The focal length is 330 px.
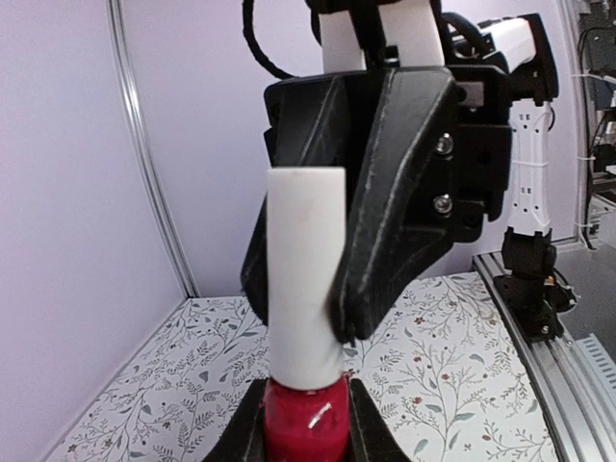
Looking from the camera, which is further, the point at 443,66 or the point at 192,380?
the point at 192,380

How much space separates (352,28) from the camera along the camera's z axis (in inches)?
4.27

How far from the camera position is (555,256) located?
0.403 m

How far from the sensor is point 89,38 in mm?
565

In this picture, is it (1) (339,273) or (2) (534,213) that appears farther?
(2) (534,213)

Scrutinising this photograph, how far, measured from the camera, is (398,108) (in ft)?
0.270

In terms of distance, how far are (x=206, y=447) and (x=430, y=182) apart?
44.0cm

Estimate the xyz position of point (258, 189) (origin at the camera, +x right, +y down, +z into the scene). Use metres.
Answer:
(-0.104, -0.085, 0.730)

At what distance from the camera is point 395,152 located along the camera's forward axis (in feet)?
0.240

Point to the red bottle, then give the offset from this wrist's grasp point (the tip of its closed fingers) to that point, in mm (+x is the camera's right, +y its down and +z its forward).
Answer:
[306,428], offset (0, -10, -35)

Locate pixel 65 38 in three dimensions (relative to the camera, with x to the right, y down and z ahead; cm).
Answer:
(-51.7, -40.9, 49.9)

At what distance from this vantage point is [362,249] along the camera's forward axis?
0.062m

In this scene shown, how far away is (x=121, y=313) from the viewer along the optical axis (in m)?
0.620

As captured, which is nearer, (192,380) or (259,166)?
(192,380)

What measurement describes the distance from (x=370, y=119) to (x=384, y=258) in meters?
0.063

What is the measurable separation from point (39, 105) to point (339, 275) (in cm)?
68.9

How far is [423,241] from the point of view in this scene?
101 mm

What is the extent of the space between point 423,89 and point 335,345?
72mm
